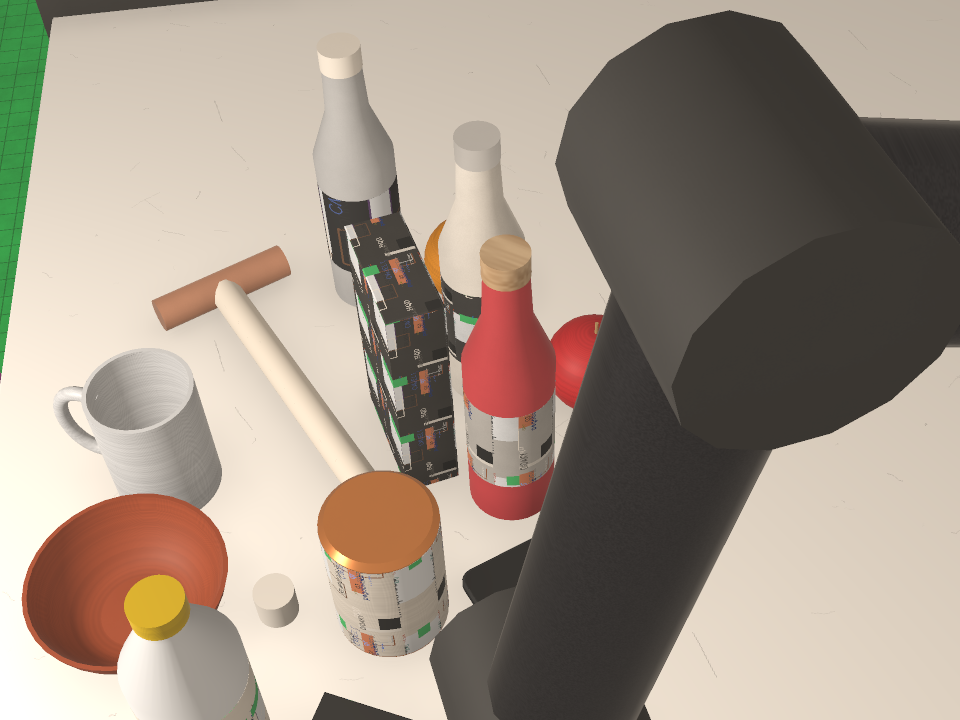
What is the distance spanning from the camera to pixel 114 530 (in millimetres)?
871

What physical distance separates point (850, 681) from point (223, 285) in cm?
55.2

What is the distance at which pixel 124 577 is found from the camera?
0.870m

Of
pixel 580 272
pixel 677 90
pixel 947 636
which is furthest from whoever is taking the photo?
pixel 580 272

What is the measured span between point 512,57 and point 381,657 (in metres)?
0.647

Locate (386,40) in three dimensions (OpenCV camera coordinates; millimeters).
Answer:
(-93, -316, 1272)

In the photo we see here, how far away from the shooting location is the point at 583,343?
91.2 cm

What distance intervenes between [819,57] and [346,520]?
2.379 ft

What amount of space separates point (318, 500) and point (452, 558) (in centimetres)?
10.8

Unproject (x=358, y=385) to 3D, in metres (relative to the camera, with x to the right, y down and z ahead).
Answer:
(-0.093, 0.019, 0.981)

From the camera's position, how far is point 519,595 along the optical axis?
0.566m

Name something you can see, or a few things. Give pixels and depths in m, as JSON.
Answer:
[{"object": "bottle", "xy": [350, 154], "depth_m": 0.920}]

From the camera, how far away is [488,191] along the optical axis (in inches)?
32.56

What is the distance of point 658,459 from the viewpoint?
451 mm

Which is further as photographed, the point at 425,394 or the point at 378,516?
the point at 425,394

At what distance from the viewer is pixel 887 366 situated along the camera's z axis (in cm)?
40.6

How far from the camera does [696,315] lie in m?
0.365

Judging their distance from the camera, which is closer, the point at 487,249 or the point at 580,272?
the point at 487,249
